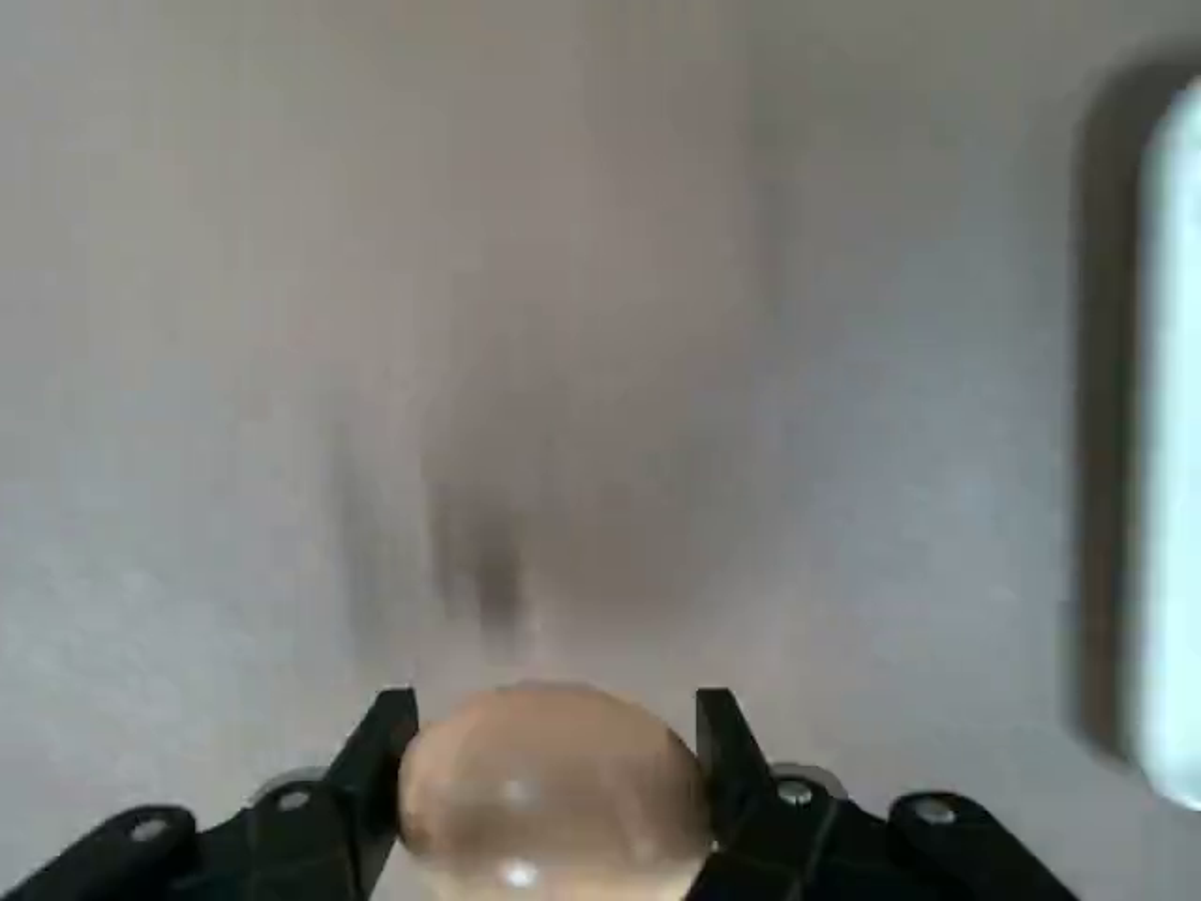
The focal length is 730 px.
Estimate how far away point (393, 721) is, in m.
0.130
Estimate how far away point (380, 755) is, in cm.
12.1
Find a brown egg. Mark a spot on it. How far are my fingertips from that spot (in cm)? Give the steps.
Where the fingertips would meet: at (563, 708), depth ≈ 15.6 cm
Brown egg: at (548, 789), depth ≈ 11.9 cm
Forward = object depth − fingertip depth = 11.9 − 15.6 = -3.7 cm
Right of the fingertips ≈ 0.0 cm
Down from the fingertips ≈ 0.1 cm
Distance = √(forward² + right² + down²) = √((-3.7)² + 0.0² + 0.1²) = 3.7 cm
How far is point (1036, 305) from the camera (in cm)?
20.3
